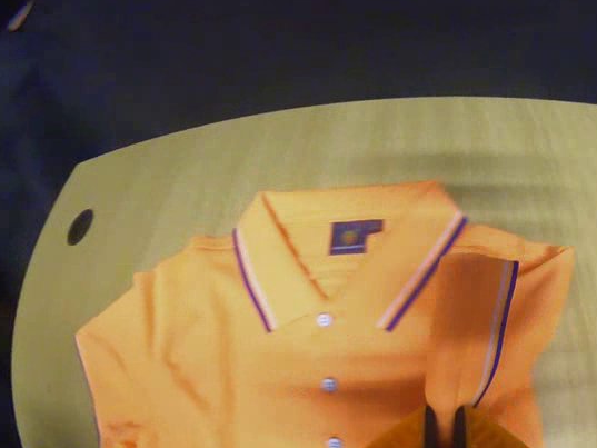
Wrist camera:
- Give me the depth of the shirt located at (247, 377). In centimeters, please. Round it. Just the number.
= 22
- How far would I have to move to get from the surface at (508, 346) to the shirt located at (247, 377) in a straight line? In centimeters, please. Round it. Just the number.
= 17
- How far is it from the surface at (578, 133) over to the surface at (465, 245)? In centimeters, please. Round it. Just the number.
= 19
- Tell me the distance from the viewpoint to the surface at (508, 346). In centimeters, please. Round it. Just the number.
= 16
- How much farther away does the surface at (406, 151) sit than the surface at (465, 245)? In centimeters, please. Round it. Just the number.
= 8
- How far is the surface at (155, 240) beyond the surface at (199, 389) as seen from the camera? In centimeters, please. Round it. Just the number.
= 11
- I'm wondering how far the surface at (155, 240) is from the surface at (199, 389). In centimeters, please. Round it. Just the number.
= 17
